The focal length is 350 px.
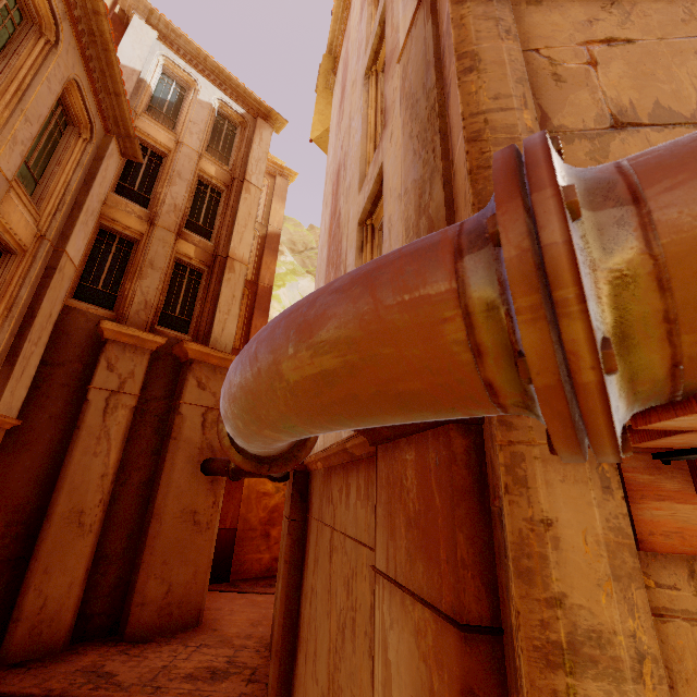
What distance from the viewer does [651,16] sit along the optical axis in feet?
6.62

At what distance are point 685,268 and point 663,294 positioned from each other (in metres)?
0.04

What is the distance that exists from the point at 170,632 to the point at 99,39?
14334mm

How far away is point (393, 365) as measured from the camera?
0.83 metres

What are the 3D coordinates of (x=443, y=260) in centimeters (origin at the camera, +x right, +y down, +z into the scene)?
(21, -19, 77)

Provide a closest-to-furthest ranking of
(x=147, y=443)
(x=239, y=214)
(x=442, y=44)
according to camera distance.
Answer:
(x=442, y=44) → (x=147, y=443) → (x=239, y=214)

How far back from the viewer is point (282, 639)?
5.59 m

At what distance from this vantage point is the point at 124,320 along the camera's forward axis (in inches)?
401

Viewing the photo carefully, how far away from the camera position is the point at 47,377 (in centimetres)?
881

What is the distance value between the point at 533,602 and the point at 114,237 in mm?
13384

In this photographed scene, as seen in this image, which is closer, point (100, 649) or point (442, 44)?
point (442, 44)

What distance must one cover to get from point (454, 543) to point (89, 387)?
1053 centimetres

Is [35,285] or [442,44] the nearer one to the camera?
[442,44]

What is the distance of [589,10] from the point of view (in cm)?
210

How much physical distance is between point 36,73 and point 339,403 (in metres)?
9.89

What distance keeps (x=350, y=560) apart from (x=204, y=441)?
844cm

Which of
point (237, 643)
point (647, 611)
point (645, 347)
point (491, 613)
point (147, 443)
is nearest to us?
point (645, 347)

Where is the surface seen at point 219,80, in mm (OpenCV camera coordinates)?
(-5500, -11440, 14852)

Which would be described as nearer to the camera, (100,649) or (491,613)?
(491,613)

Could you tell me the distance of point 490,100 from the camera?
67.9 inches

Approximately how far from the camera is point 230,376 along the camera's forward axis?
59.7 inches

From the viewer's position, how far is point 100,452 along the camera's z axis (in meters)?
8.91

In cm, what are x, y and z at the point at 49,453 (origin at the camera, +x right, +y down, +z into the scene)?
(-729, 256, 850)
